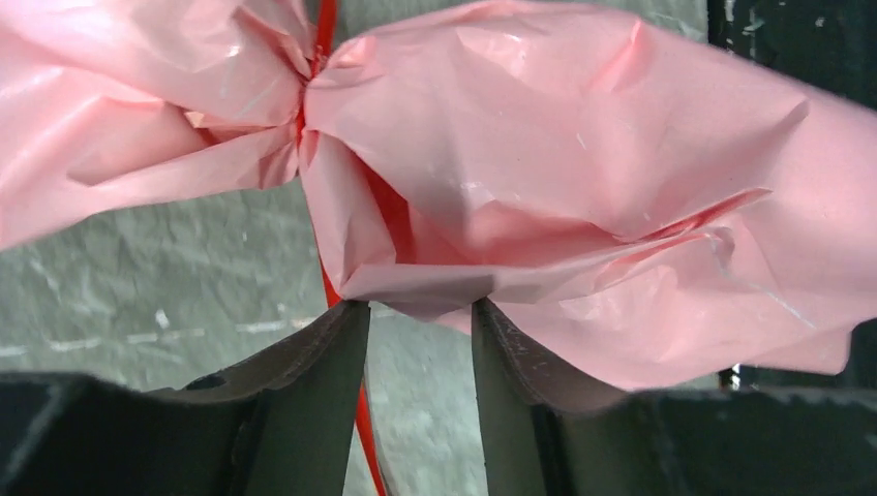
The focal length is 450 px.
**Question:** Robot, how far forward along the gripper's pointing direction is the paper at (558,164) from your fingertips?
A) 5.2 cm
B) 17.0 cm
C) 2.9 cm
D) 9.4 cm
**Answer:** C)

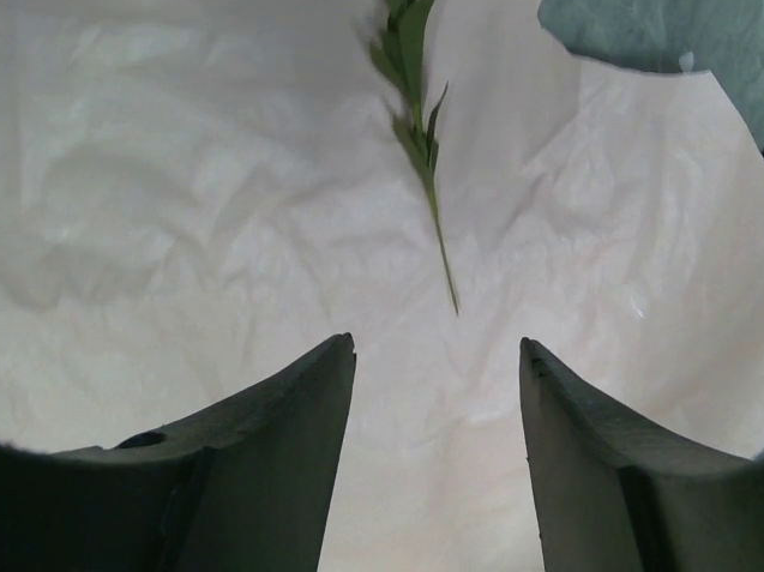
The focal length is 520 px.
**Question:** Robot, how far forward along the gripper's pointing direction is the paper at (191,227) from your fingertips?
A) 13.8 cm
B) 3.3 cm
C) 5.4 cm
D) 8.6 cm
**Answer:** D)

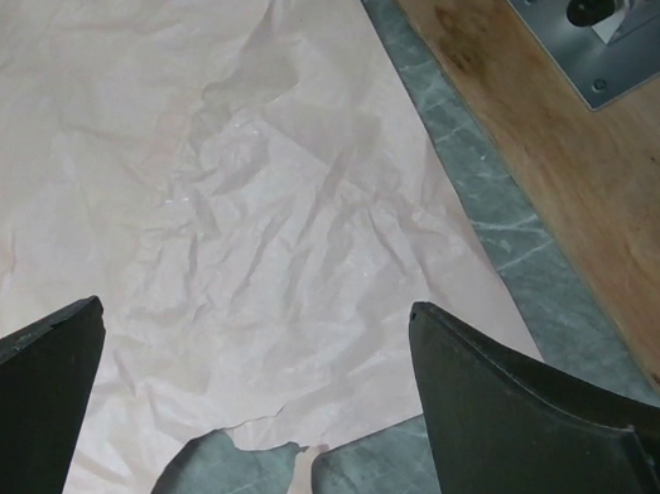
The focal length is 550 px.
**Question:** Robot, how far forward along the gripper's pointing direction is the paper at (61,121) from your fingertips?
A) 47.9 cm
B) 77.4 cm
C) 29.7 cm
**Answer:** C)

